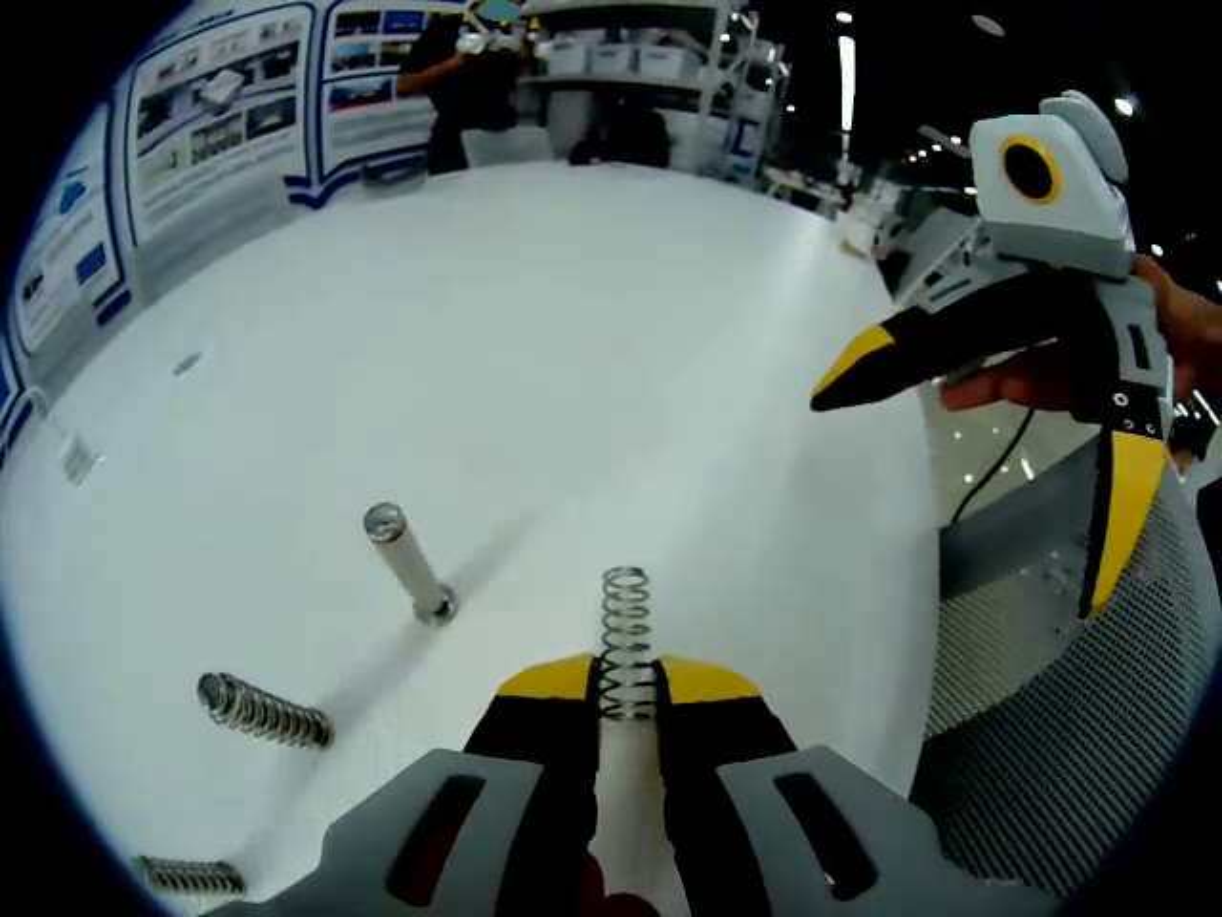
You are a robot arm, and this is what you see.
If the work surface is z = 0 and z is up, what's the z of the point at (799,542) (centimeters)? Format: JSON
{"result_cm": 0.0}

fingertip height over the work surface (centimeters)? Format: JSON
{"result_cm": 1.8}

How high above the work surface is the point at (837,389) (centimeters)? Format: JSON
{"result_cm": 6.4}

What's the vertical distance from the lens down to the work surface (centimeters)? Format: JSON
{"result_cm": 14.2}

